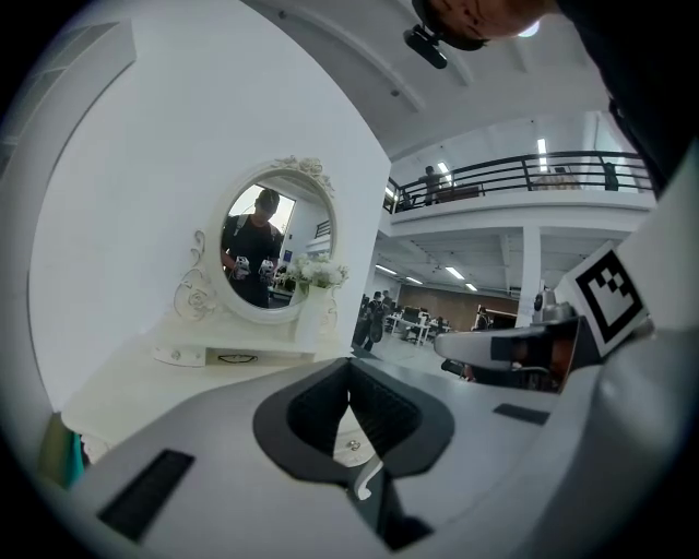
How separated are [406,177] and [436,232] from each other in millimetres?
2800

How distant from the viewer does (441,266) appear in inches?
161.20

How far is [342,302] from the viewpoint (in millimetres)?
798

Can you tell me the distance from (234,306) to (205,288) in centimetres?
11.4

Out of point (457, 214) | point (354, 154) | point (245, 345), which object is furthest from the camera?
point (457, 214)

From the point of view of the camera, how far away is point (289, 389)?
69 millimetres

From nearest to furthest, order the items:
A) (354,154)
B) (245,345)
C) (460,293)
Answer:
(245,345) → (354,154) → (460,293)

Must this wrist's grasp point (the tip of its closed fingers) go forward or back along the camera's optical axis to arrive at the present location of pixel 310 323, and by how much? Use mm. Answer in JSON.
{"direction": "forward", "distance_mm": 498}

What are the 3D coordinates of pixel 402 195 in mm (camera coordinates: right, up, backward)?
(1179, 1766, -3196)

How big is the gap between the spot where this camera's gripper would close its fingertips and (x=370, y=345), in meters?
3.739

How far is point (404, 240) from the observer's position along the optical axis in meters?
3.063

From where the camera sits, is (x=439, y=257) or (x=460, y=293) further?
(x=460, y=293)

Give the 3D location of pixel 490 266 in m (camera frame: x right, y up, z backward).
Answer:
(3.506, 0.294, -3.277)

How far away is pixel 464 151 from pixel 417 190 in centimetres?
199.1

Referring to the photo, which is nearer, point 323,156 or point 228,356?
point 228,356

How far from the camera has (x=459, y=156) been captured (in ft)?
10.209

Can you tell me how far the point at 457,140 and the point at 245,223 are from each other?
15.771 ft

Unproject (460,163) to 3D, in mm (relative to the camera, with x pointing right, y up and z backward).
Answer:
(2920, 2988, -3245)

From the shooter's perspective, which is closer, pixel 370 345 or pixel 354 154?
pixel 354 154

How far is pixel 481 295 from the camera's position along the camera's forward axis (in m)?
4.906

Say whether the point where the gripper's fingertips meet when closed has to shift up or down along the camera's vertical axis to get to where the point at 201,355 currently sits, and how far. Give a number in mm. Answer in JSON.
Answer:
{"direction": "down", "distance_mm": 174}

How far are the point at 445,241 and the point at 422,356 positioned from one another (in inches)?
119.21

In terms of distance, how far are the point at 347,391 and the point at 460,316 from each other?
6486 mm

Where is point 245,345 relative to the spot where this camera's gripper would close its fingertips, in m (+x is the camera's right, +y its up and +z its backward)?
(-0.335, -0.162, -0.354)

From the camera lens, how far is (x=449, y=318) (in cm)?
525.2

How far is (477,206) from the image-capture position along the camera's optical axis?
1.708 metres

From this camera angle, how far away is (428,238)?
2571 millimetres
